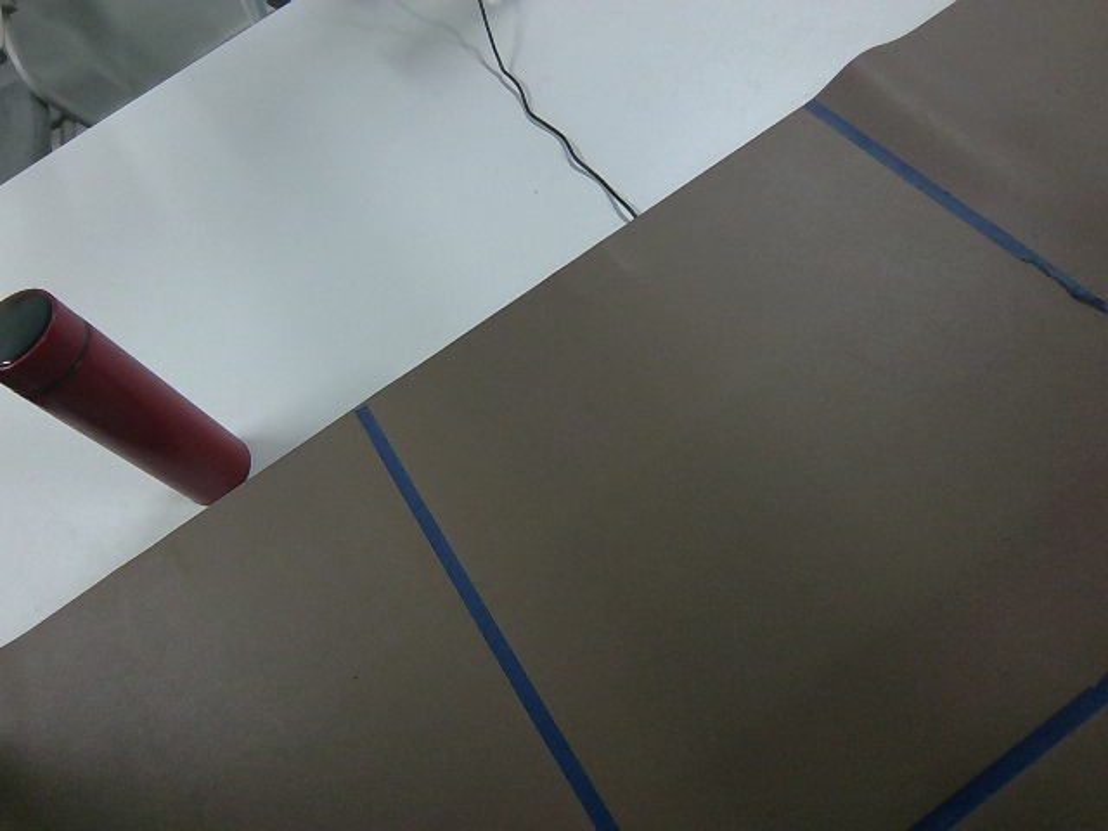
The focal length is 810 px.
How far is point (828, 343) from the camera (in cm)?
50.4
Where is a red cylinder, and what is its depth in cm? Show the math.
Location: (122, 397)
Edges: (87, 436), (143, 364)
Span in pixels = √((143 − 87)² + (436 − 364)²) = 91 px
Real span ≈ 6.6 cm
Depth = focal length × real span ÷ span in pixels = 810 × 6.6 ÷ 91 = 58.7 cm
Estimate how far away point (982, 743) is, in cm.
38.6
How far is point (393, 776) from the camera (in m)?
0.44
